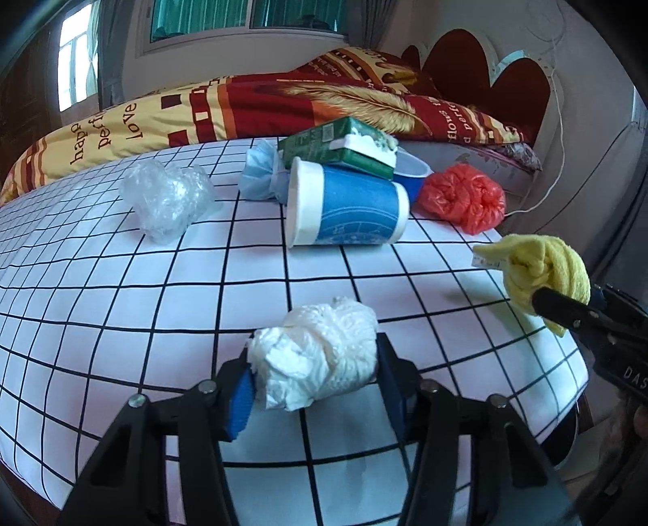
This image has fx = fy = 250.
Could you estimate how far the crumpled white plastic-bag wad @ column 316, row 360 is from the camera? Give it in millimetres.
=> 88 mm.
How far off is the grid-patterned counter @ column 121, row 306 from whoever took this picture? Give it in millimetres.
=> 136 mm.
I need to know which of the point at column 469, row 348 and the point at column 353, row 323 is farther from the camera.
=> The point at column 469, row 348.
